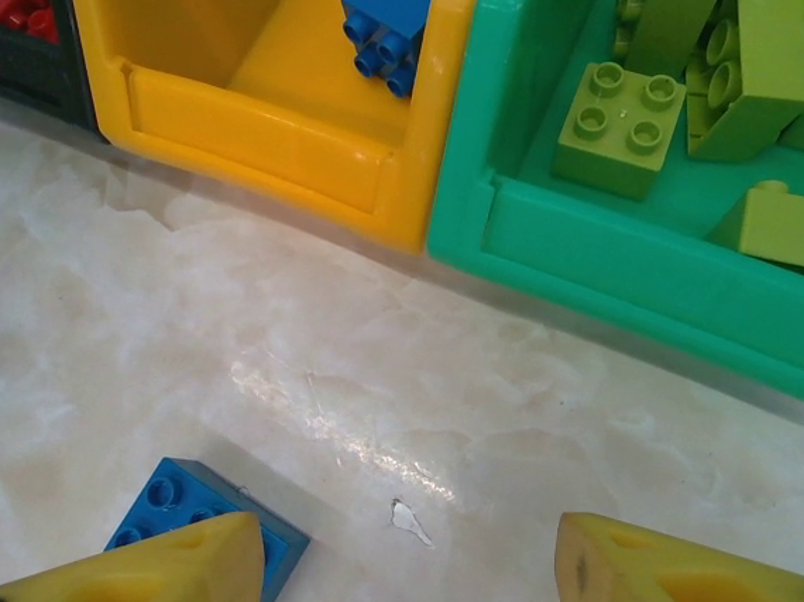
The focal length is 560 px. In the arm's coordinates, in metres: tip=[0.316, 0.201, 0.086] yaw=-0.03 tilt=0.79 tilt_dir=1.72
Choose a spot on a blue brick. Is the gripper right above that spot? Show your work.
Blue brick: pixel (181, 506)
Where the gripper would land: (452, 529)
Gap right in the picture ≈ -0.075 m
Gap up in the picture ≈ 0.006 m
Picture right, in the arm's axes = (cos(yaw), sin(yaw)) = (cos(-0.03), sin(-0.03)) = (1.000, -0.030)
Picture up, in the arm's axes = (-sin(yaw), cos(yaw)) = (0.030, 1.000)
Move = gap right · picture right + gap up · picture up = -0.075 · (1.000, -0.030) + 0.006 · (0.030, 1.000) = (-0.075, 0.008) m
Goal = tip + move = (0.316, 0.201) + (-0.075, 0.008) = (0.241, 0.209) m
Length of the move = √((-0.075)² + 0.008²) = 0.075 m
Lined up (within 0.02 m)? 0.075 ≥ 0.02, so no
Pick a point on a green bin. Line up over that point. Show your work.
Green bin: pixel (618, 255)
Where the gripper would land: (452, 529)
Gap right in the picture ≈ 0.047 m
Gap up in the picture ≈ 0.064 m
Picture right, in the arm's axes = (cos(yaw), sin(yaw)) = (cos(-0.03), sin(-0.03)) = (1.000, -0.030)
Picture up, in the arm's axes = (-sin(yaw), cos(yaw)) = (0.030, 1.000)
Move = gap right · picture right + gap up · picture up = 0.047 · (1.000, -0.030) + 0.064 · (0.030, 1.000) = (0.049, 0.063) m
Goal = tip + move = (0.316, 0.201) + (0.049, 0.063) = (0.365, 0.264) m
Length of the move = √(0.049² + 0.063²) = 0.080 m
Lined up before the move (within 0.02 m)? 0.080 ≥ 0.02, so no
